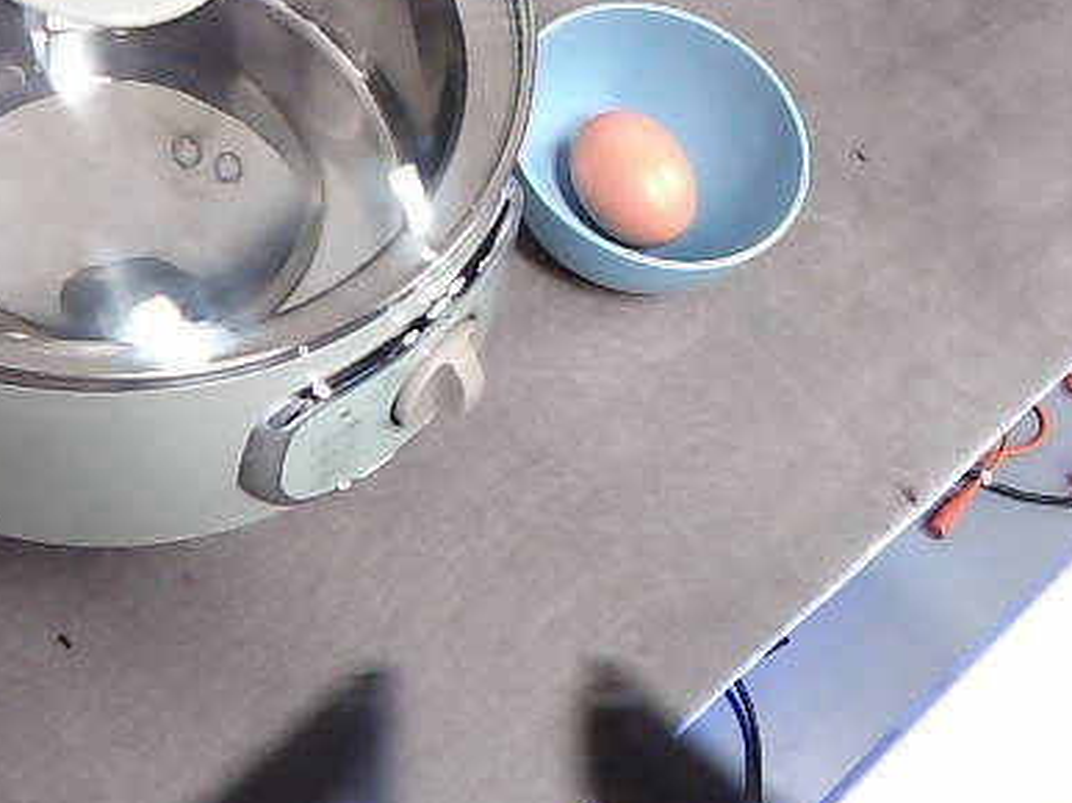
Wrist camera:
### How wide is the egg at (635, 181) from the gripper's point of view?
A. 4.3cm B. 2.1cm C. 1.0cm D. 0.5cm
A.

